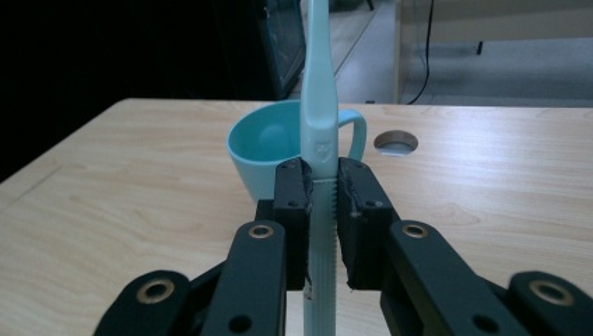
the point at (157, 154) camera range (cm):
44
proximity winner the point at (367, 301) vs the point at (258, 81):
point at (367, 301)
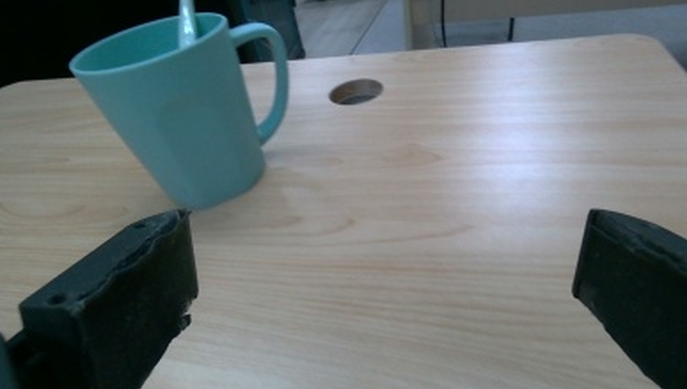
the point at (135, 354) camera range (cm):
7
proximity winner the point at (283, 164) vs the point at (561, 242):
point at (561, 242)
